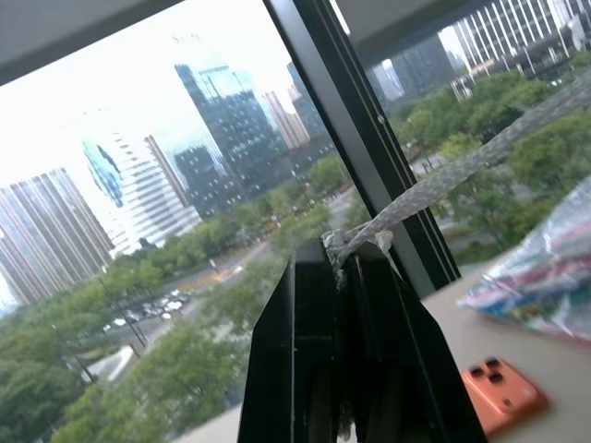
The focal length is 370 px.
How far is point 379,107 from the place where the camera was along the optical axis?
2.892ft

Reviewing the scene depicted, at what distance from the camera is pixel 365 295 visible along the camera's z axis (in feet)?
0.225

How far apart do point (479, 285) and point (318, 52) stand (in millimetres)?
637

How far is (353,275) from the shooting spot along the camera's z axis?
7.5 centimetres

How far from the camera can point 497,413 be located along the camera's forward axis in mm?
324

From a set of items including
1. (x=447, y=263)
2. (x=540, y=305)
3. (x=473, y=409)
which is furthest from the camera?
(x=447, y=263)

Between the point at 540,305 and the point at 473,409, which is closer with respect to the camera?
the point at 473,409

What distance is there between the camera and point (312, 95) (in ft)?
3.168

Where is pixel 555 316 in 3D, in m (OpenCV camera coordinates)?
(0.254, 0.093, 0.352)

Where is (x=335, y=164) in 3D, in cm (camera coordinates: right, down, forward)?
(11.2, -16.1, 103.4)

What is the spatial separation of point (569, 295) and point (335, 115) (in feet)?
2.265

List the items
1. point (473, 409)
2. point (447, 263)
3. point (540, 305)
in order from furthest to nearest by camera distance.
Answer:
point (447, 263)
point (540, 305)
point (473, 409)

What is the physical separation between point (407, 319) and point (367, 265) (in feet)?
0.047

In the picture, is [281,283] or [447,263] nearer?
[281,283]

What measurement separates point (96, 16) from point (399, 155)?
760 mm

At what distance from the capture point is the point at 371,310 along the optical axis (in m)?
0.066

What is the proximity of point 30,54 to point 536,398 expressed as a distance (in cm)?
106.1

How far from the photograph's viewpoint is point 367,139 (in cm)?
88.8

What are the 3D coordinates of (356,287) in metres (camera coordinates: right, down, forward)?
(0.012, 0.013, 0.071)

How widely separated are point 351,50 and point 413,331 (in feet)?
2.992

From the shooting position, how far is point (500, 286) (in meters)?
0.447

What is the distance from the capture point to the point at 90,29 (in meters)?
0.808

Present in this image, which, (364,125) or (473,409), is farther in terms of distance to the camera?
(364,125)
